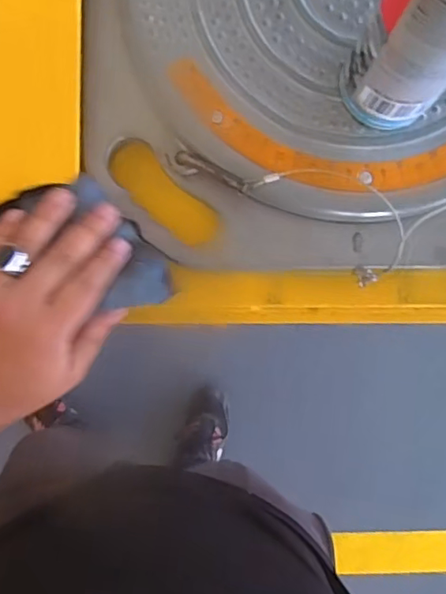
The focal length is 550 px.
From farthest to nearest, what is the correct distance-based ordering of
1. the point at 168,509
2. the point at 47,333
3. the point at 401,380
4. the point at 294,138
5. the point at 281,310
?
the point at 401,380 → the point at 168,509 → the point at 281,310 → the point at 294,138 → the point at 47,333

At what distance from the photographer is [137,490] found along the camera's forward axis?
50.4 centimetres

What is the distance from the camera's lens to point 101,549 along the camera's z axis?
18.66 inches

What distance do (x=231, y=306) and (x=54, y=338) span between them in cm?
14.5

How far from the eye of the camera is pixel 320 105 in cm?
38.7

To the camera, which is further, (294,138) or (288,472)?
(288,472)

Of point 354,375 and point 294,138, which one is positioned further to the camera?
point 354,375

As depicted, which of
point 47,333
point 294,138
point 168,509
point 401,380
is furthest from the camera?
point 401,380

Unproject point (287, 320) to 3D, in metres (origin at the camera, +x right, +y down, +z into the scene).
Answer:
(0.051, 0.020, 0.437)

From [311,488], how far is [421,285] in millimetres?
1315

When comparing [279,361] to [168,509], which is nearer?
[168,509]

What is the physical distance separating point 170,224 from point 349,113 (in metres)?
0.15

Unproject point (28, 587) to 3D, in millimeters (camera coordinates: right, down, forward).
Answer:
(-164, 245, 446)

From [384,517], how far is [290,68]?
1.46m

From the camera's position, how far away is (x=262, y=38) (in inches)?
15.34

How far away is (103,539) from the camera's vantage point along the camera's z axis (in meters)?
0.48

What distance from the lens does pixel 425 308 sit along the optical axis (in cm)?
43.8

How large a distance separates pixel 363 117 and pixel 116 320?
0.727ft

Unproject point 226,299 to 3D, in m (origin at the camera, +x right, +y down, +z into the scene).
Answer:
(0.002, 0.003, 0.426)

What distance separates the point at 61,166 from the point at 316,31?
20.2cm

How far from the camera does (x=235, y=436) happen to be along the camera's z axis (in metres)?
1.56

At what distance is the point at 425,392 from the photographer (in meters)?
1.46

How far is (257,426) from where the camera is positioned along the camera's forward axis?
157.5 centimetres
